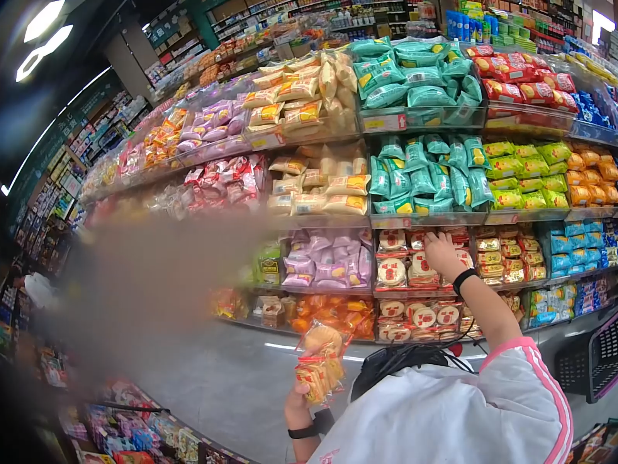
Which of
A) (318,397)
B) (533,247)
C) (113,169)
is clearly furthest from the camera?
(113,169)

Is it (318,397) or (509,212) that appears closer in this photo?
(318,397)

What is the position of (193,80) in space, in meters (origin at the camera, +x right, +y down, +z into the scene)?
(-1.442, -1.779, 2.192)

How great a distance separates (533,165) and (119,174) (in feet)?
5.14

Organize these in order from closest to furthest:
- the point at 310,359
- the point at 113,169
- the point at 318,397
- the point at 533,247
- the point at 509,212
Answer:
the point at 318,397 → the point at 310,359 → the point at 509,212 → the point at 533,247 → the point at 113,169

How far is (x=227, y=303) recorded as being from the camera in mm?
1005

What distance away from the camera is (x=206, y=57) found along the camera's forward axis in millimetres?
1991

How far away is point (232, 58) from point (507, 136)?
2.54m

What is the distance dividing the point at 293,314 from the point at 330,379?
20.74 inches

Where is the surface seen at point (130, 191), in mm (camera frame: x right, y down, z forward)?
(-1034, -213, 1074)

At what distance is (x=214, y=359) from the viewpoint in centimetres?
165.9

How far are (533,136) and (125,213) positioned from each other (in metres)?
1.64

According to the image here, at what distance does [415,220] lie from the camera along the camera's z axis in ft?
1.84

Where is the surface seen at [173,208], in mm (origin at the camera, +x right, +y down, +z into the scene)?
(-499, -77, 769)

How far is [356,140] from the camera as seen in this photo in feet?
1.99

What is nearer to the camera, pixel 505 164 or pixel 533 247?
pixel 505 164

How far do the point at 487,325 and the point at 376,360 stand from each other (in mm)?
236

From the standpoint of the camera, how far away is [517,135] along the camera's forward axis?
42.6 centimetres

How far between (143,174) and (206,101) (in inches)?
15.57

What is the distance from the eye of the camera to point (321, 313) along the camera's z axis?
0.79 metres

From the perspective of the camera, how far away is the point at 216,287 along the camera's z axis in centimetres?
102.3

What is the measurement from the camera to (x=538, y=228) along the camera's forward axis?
533 millimetres
